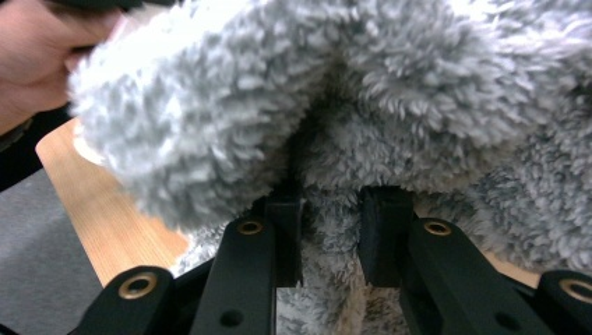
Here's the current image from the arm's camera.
1. Point to the fleece. If something is missing from the image, reply "missing".
(330,236)
2. Of pixel (570,74) and pixel (351,303), which is a longer way from the camera? Answer in a sentence.
Pixel (351,303) is deeper.
3. Quick check: how far is pixel (221,193) from pixel (409,215) (mm)? Tell me briefly.
Straight line: 47 mm.
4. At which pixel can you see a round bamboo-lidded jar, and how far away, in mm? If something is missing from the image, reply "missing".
missing
